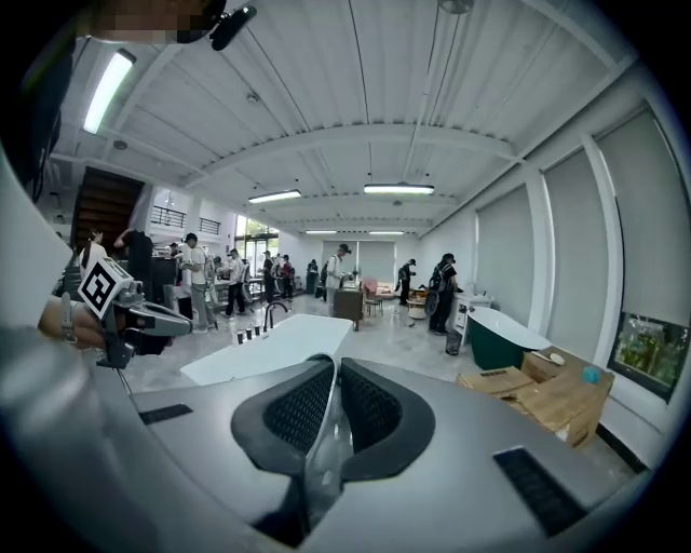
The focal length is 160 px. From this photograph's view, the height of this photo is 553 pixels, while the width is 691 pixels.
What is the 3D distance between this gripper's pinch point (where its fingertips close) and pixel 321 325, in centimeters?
164.5

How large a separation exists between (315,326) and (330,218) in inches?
140.70

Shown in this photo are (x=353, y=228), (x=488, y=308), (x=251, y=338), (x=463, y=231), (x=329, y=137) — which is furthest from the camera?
(x=353, y=228)

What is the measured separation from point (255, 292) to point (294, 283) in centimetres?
116.2

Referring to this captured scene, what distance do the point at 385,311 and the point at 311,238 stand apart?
2966 mm

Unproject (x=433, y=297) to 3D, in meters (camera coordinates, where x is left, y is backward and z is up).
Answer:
(-1.690, -2.842, -0.369)

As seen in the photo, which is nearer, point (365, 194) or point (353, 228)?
point (365, 194)

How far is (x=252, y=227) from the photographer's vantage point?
4.382 metres

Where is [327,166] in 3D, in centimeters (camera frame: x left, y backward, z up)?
(26.8, -239.7, 184.6)

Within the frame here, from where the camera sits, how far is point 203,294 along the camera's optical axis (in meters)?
2.316

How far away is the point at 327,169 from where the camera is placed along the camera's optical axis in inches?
96.40

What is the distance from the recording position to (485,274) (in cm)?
241.9

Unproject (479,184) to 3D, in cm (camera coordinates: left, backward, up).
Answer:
(-238.8, -213.6, 165.0)

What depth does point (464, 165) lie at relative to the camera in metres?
1.920

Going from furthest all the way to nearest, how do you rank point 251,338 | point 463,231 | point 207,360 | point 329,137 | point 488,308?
point 463,231 > point 488,308 > point 329,137 > point 251,338 > point 207,360

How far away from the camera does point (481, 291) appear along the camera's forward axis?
2.519 m

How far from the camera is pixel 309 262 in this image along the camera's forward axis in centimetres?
468.3

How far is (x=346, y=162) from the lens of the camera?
2273mm

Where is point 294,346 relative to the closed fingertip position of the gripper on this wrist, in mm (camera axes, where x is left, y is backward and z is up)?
(379, -1082, -478)

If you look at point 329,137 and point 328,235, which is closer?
point 329,137

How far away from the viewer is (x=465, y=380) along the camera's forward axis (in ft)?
2.712

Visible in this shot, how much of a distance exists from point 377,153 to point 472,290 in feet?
9.237

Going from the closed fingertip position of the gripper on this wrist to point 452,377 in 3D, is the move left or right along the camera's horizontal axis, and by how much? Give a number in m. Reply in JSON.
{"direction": "right", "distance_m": 1.214}

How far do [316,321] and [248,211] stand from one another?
12.115ft

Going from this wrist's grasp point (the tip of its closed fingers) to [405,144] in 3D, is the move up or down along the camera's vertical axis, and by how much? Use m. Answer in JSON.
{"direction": "up", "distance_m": 1.842}

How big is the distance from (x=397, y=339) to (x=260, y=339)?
214.0 centimetres

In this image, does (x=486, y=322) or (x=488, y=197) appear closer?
(x=486, y=322)
